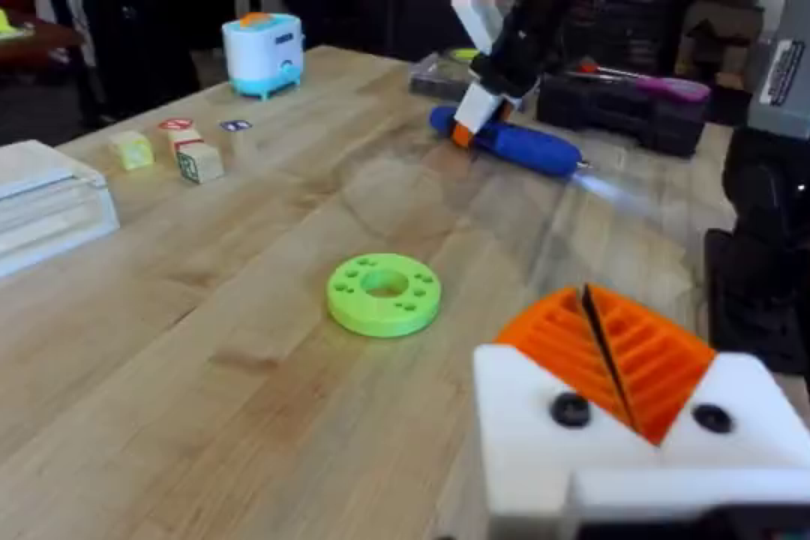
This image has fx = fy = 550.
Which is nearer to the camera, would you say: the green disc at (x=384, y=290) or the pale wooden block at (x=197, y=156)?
green disc
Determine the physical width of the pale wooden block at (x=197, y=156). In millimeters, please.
41
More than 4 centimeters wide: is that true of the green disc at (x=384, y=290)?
yes
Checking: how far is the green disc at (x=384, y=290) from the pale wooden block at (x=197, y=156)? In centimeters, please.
26.3
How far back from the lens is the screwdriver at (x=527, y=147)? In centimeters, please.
65.5
